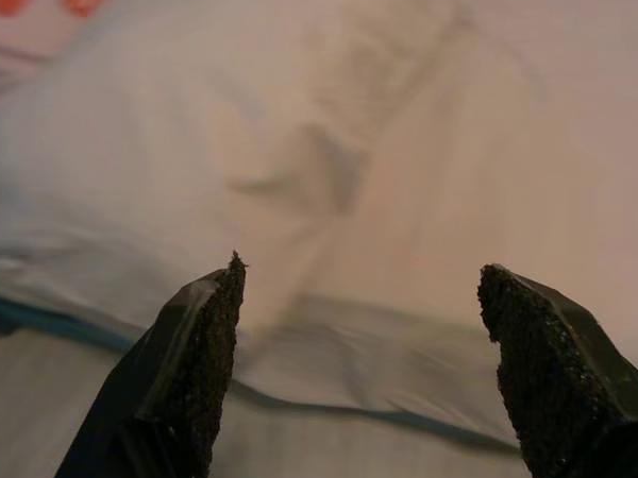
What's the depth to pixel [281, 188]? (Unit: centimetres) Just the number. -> 33
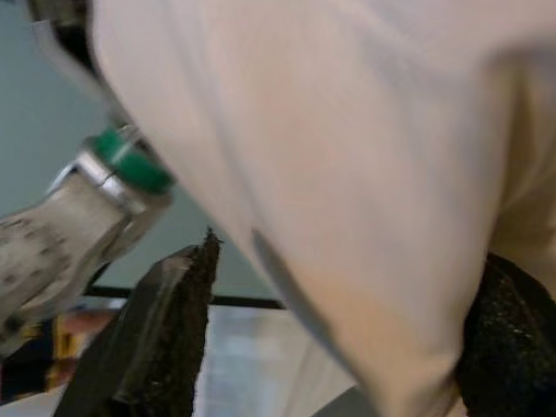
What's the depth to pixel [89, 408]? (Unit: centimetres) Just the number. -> 7
